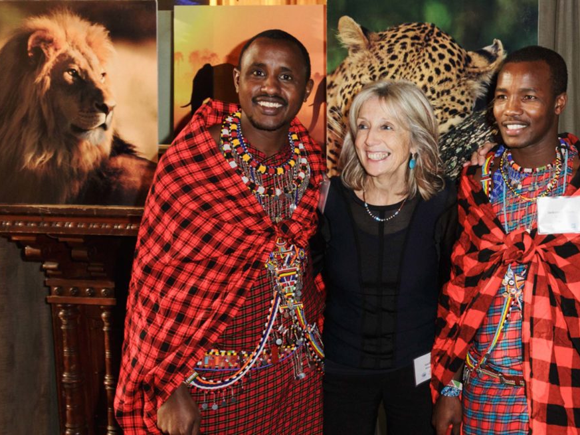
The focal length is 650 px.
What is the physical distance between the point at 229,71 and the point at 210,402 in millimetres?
1442

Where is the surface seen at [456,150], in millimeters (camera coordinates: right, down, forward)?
(653, -264, 2581)

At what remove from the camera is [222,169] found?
1792mm

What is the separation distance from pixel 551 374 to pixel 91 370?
1.94 meters

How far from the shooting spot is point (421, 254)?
1.90m

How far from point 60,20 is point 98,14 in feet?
0.51

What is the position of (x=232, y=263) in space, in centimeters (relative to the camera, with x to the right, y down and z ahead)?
(-16, 13, 178)

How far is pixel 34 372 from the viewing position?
10.2ft

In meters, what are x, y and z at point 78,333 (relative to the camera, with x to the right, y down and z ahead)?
(-0.90, 0.49, 2.76)

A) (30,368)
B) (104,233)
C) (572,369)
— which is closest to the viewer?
(572,369)

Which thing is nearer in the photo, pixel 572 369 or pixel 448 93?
pixel 572 369

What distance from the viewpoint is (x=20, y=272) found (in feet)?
10.0

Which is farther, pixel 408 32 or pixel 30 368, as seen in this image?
pixel 30 368

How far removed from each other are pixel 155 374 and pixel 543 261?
1.06 metres

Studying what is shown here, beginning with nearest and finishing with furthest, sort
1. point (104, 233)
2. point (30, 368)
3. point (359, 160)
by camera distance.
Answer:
point (359, 160) < point (104, 233) < point (30, 368)

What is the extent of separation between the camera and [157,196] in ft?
5.87

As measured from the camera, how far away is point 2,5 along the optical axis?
2.57 m

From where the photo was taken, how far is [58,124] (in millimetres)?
2546

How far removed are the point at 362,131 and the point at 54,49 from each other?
136 centimetres

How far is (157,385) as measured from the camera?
1733 millimetres

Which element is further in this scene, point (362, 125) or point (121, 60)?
point (121, 60)

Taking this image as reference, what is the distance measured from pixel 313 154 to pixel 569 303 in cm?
85

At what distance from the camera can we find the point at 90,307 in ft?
9.24
